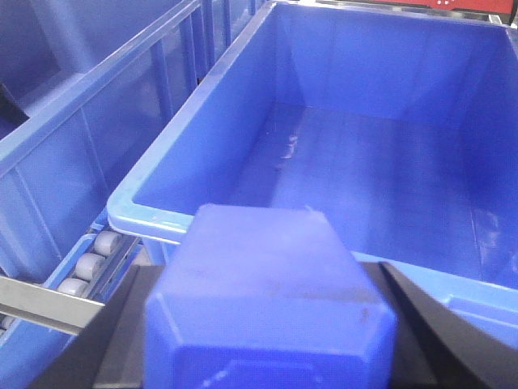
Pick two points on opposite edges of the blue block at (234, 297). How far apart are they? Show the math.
Physical span ≈ 3.9 cm
Edge pixels: (149, 297), (380, 297)
Apparent span = 380 - 149 = 231 px
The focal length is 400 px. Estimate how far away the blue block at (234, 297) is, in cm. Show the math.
Depth = focal length × physical span / apparent span = 400 × 3.9 / 231 = 6.8 cm
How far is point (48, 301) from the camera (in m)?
0.399
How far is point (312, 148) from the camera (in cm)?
61.3
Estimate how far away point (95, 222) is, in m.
0.490
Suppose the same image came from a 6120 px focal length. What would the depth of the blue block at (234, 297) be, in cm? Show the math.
Depth = focal length × physical span / apparent span = 6120 × 3.9 / 231 = 103.3 cm
